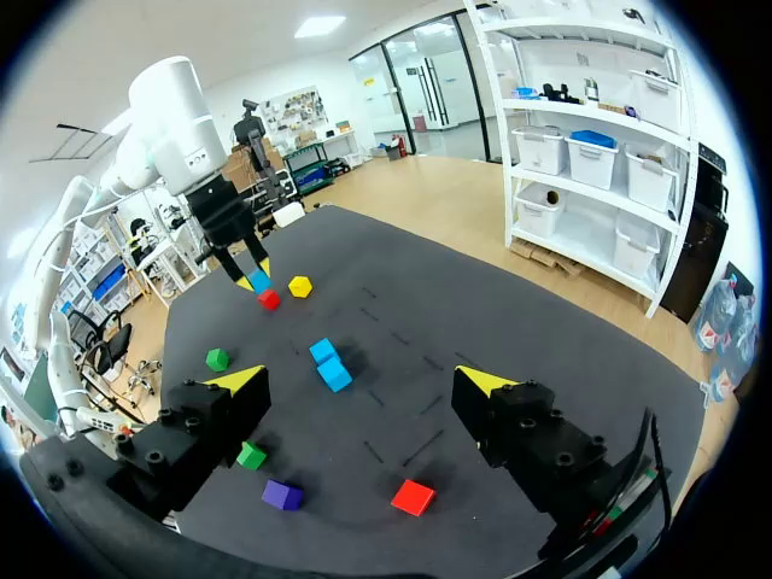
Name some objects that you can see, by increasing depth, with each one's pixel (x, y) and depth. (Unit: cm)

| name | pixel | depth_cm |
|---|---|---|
| green cube | [250, 457] | 23.2 |
| green cube | [217, 360] | 38.1 |
| yellow cube | [299, 286] | 48.7 |
| red cube | [269, 299] | 49.0 |
| white plastic bin | [541, 148] | 98.3 |
| white plastic bin | [541, 206] | 117.2 |

